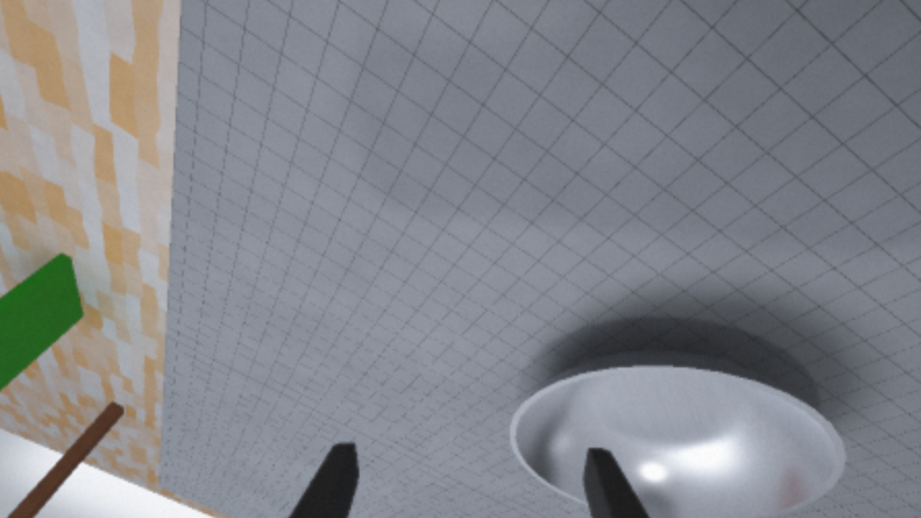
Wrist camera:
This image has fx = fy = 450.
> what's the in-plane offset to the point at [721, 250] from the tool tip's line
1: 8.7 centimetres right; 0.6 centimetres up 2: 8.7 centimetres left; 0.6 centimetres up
1
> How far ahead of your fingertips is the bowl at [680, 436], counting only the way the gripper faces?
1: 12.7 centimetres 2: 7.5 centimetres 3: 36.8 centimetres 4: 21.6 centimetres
1
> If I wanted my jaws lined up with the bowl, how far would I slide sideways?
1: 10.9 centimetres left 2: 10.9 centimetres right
2
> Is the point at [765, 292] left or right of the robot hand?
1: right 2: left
1
